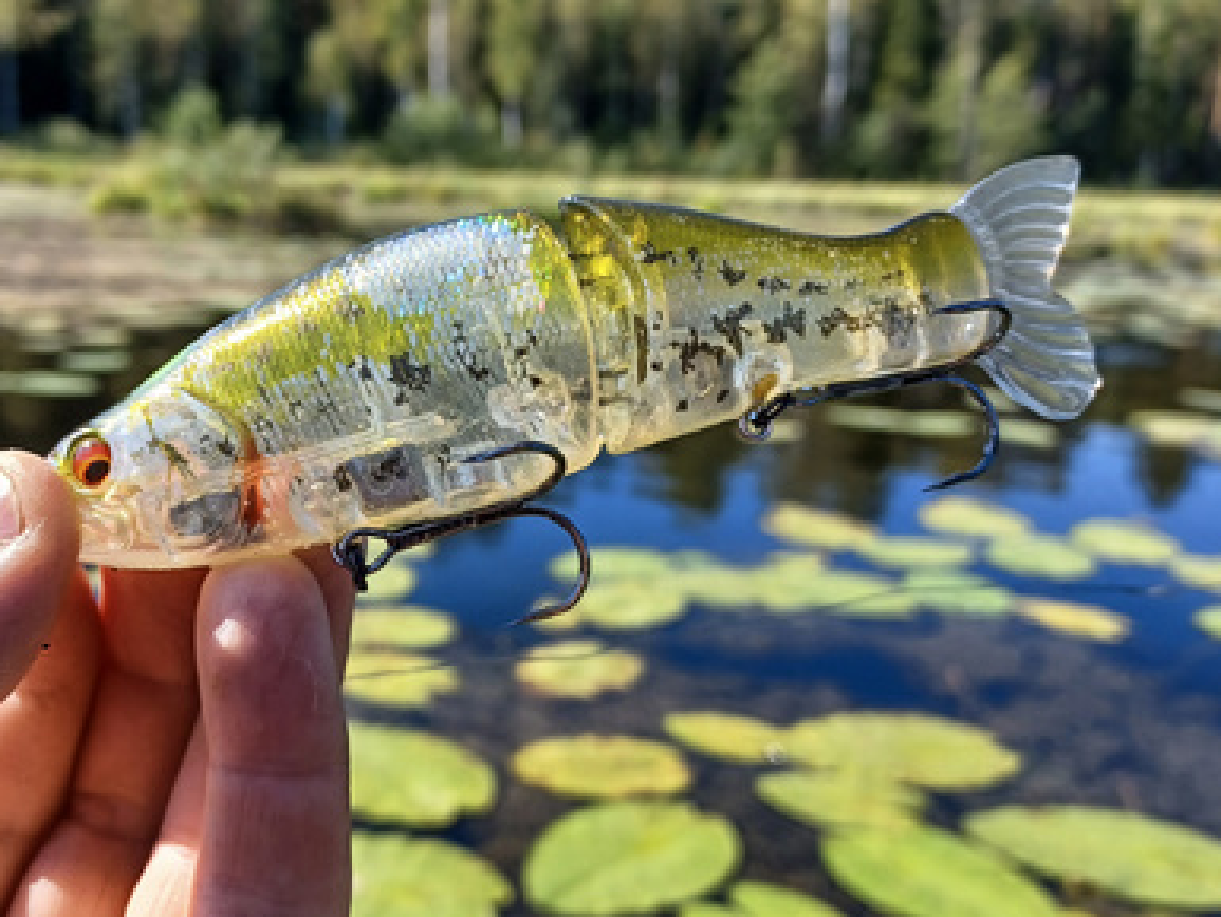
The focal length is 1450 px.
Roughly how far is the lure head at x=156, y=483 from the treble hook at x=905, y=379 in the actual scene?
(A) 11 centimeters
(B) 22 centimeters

A

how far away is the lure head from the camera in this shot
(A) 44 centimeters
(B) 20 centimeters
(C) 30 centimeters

B

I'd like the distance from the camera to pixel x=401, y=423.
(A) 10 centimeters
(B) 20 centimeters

B

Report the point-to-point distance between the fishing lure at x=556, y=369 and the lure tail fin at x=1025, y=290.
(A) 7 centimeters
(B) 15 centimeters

A

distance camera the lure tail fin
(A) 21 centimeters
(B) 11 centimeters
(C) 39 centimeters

A

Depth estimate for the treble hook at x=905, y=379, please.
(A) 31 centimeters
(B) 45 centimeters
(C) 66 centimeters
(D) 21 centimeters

D

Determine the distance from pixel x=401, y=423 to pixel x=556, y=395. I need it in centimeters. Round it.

2 centimeters

